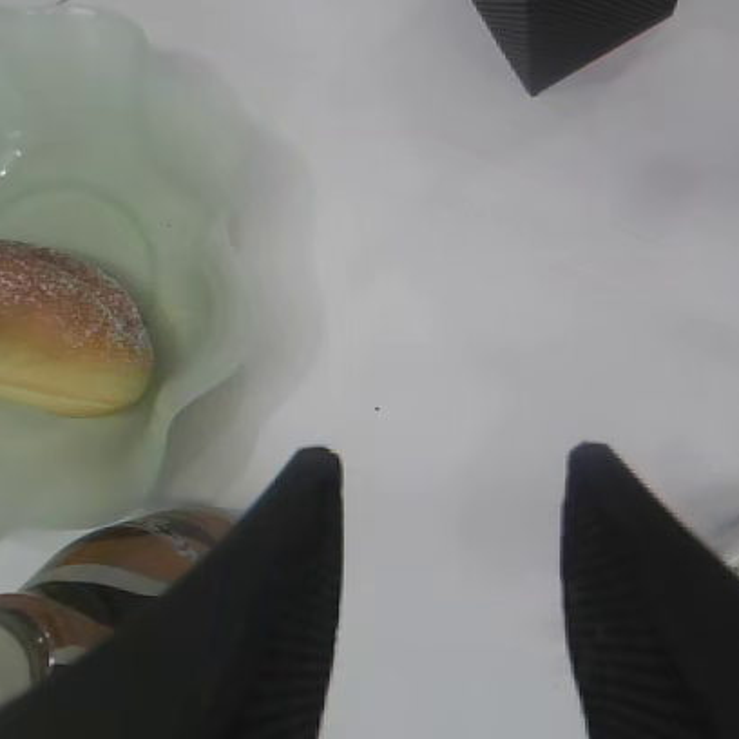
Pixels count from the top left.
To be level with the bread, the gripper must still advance 7.9in.
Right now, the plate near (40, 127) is 13.3in from the gripper tips.
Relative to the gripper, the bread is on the left.
